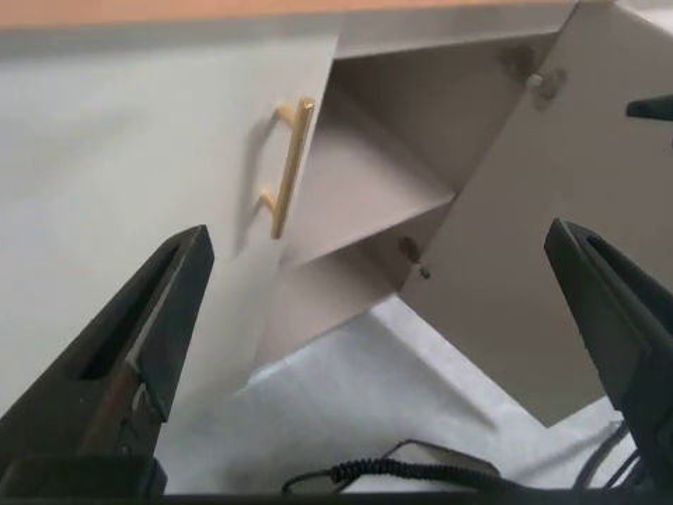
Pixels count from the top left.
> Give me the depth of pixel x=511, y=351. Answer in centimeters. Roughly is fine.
81 centimeters.
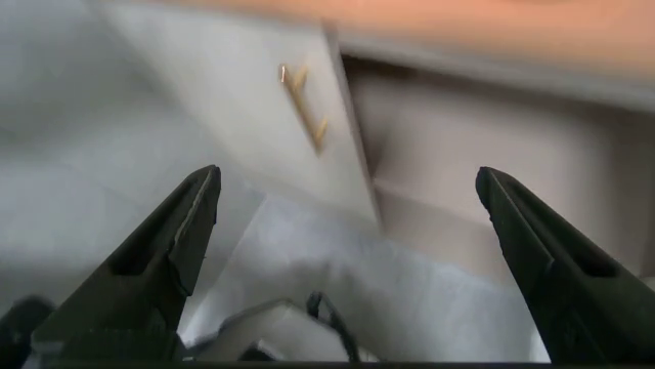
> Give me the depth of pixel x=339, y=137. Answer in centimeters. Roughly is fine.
41 centimeters.
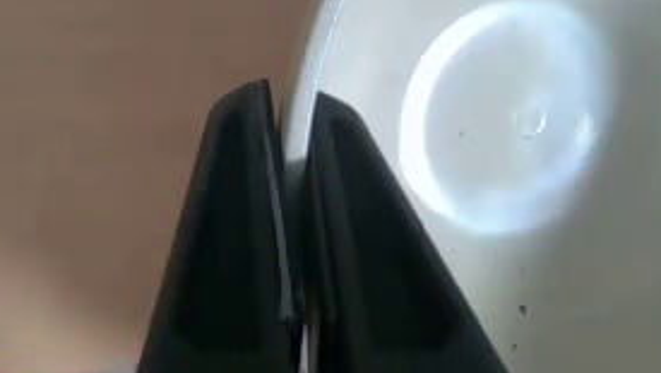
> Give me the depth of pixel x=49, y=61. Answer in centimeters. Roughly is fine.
18 centimeters.
